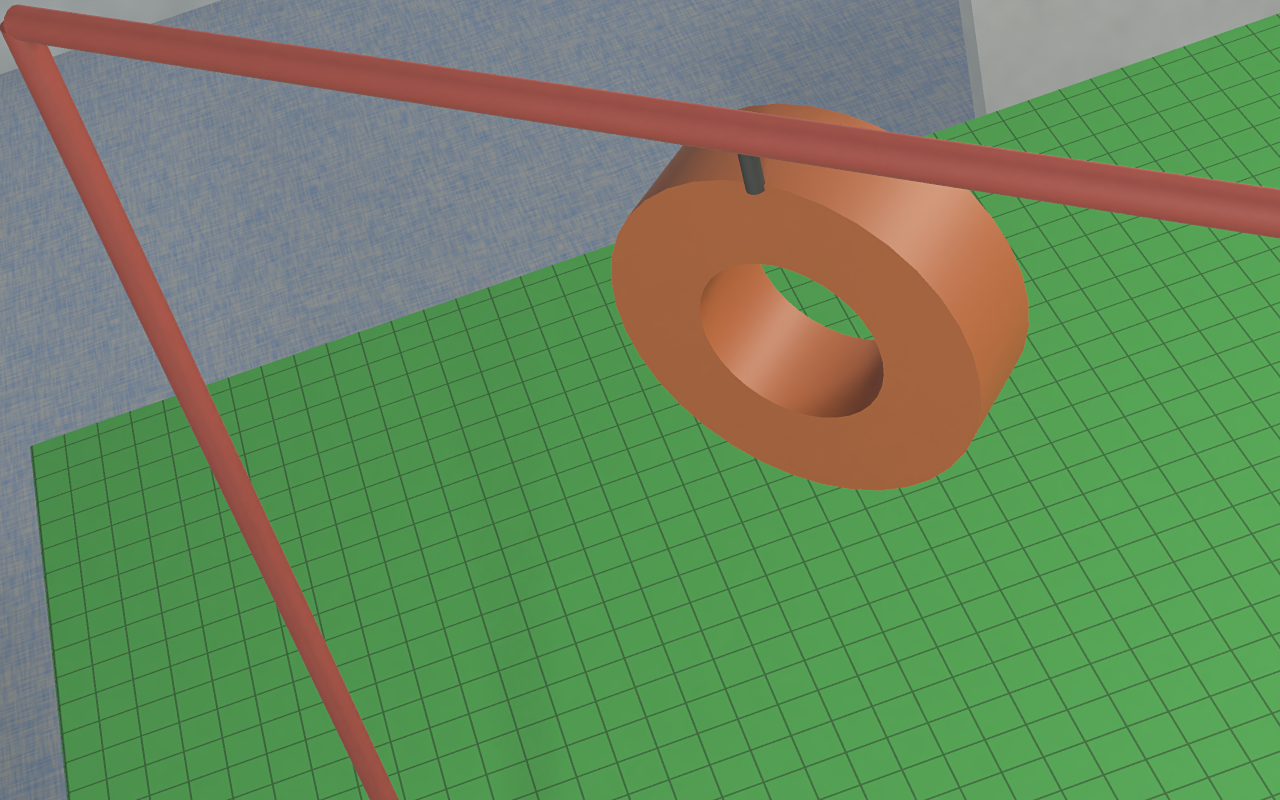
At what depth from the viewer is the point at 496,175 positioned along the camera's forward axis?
2.530 m

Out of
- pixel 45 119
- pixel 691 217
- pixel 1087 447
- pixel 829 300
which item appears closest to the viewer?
pixel 691 217

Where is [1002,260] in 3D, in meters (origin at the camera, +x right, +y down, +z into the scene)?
(0.055, -0.021, 0.348)

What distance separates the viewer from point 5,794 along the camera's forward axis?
2022 millimetres

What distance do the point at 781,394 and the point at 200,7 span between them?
2.662 meters

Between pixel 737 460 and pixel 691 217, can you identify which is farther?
pixel 737 460

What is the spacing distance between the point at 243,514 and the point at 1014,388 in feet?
1.583

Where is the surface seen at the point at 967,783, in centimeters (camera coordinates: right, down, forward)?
(11.0, 12.9, 77.2)

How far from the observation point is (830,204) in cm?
33.6

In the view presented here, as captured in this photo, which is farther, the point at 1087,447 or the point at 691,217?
the point at 1087,447

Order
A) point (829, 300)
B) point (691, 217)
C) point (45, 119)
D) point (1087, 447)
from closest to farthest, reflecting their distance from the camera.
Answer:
point (691, 217) < point (45, 119) < point (1087, 447) < point (829, 300)

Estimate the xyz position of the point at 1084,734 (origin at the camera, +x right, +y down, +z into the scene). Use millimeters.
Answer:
(150, 113, 777)

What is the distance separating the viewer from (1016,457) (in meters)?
0.876

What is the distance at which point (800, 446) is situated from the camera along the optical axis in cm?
37.8

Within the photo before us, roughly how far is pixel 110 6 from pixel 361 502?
6.898 ft

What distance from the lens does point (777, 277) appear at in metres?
0.982

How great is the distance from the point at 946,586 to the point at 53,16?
509 millimetres

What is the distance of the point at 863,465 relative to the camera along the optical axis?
1.225ft

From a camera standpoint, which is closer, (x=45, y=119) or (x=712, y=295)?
(x=712, y=295)

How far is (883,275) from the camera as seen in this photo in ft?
1.114

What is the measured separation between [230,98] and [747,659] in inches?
80.59

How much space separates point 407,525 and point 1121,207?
0.640m

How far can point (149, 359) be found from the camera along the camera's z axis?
2.425m
